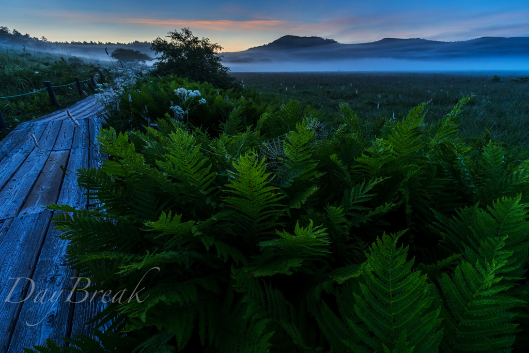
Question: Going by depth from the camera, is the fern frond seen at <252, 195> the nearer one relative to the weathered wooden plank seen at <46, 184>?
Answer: Yes.

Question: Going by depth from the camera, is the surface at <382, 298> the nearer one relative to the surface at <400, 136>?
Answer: Yes.

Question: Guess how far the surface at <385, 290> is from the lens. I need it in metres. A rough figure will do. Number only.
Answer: 1.2

